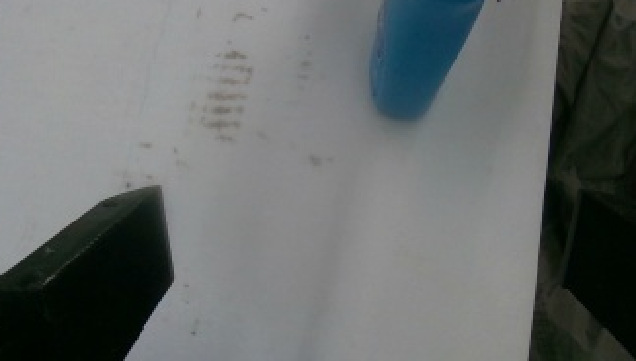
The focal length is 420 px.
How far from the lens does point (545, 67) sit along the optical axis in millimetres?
312

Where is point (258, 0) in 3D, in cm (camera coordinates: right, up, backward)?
(-4.7, 14.0, -33.4)

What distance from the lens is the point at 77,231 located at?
0.238ft

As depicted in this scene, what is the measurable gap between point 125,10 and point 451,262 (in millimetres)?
313

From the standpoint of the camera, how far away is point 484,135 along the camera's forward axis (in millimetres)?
303

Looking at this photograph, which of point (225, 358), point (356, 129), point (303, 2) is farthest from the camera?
point (303, 2)

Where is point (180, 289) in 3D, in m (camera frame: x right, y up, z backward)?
(-0.095, -0.075, -0.290)

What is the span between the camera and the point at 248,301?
0.940ft

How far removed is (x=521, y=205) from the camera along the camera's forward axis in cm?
29.2

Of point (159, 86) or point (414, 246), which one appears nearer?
point (414, 246)

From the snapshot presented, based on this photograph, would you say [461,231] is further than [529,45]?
No

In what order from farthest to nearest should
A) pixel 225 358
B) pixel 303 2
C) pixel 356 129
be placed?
pixel 303 2 > pixel 356 129 > pixel 225 358

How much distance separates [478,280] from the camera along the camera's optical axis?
28.3 cm

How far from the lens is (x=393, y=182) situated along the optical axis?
0.299 meters

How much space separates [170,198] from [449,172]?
0.654 feet

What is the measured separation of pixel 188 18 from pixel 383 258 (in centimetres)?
23.6

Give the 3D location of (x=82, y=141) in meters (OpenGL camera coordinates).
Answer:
(-0.175, 0.029, -0.316)

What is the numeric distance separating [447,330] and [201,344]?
0.539ft

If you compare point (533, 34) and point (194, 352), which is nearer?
point (194, 352)

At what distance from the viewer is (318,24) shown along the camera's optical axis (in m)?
0.327

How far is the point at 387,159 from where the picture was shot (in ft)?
0.993

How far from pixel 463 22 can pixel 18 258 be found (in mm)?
325

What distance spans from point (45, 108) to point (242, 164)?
16.0 cm
